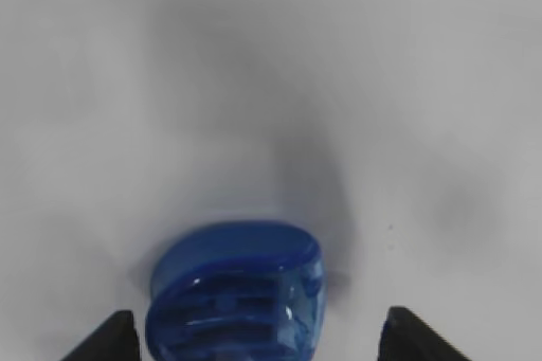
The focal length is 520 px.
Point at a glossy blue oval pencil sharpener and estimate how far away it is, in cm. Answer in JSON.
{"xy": [235, 314], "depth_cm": 11.3}
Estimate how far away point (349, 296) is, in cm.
13.5
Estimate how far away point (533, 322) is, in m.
0.146
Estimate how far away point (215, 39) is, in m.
0.103
